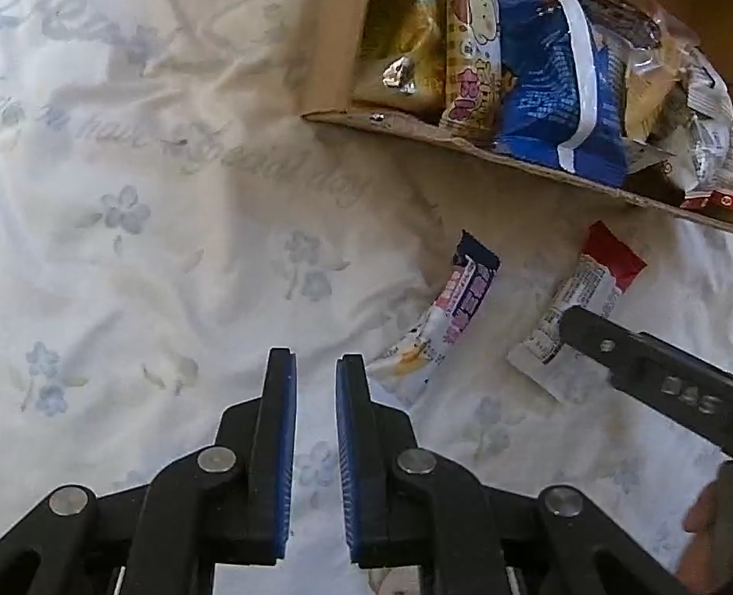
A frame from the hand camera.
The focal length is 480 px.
Operator: Find the depth of the spot at pixel (x=462, y=436).
[1] 40.7 centimetres
[2] 72.8 centimetres
[3] 22.8 centimetres
[4] 12.7 centimetres
Robot: [3] 22.8 centimetres
Operator: Find the depth of the blue bag at (x=552, y=80).
[1] 78.7 centimetres
[2] 16.5 centimetres
[3] 7.5 centimetres
[4] 36.0 centimetres
Robot: [2] 16.5 centimetres
Operator: Find the depth of the yellow pack at (x=470, y=56).
[1] 5.4 centimetres
[2] 9.4 centimetres
[3] 16.5 centimetres
Robot: [3] 16.5 centimetres
Operator: Find the depth of the gold pack at (x=400, y=3).
[1] 8.1 centimetres
[2] 2.0 centimetres
[3] 16.3 centimetres
[4] 4.1 centimetres
Robot: [3] 16.3 centimetres
Operator: Find the depth of the spot at pixel (x=138, y=315).
[1] 37.3 centimetres
[2] 73.9 centimetres
[3] 146.8 centimetres
[4] 18.8 centimetres
Robot: [4] 18.8 centimetres
Operator: Find the depth of the spot at pixel (x=370, y=23).
[1] 5.8 centimetres
[2] 16.9 centimetres
[3] 28.7 centimetres
[4] 9.9 centimetres
Robot: [2] 16.9 centimetres
